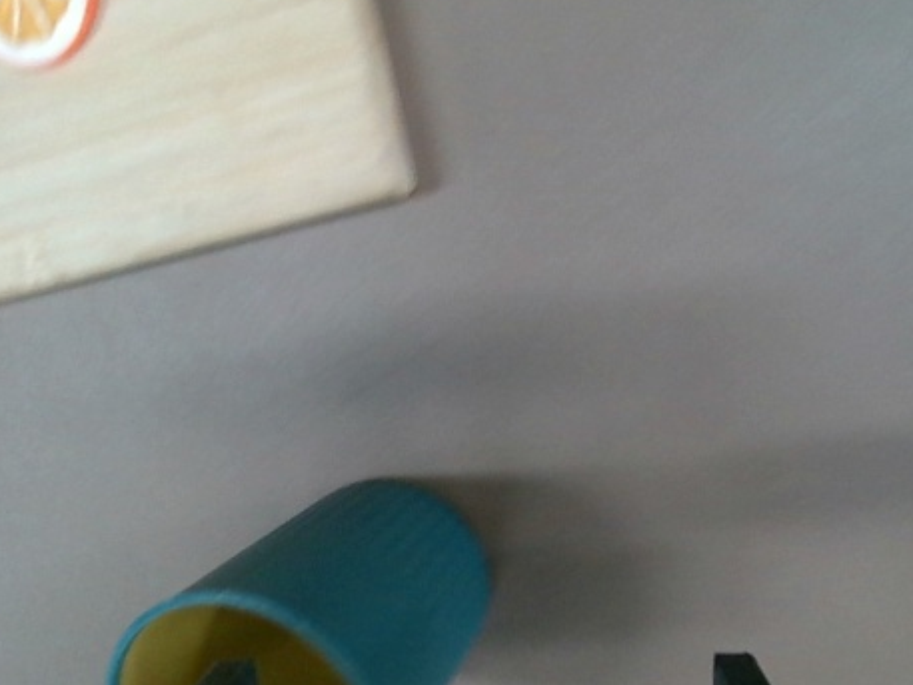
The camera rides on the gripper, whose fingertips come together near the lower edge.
[request] from the fingertips, is the cup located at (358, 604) under 70 mm away
Yes or no?
[reply] yes
[request] Which direction and how far sideways to align the fingertips with the cutting board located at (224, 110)? Reply in plain English.
[reply] Laterally, the cutting board lies away from the gripper tips by 91 mm to the left.
[request] Along the direction of approach, how far does the cutting board lie ahead of the tips? Reply in plain English.
[reply] Measured along the approach axis, the fingertips are short of the cutting board by 107 mm.
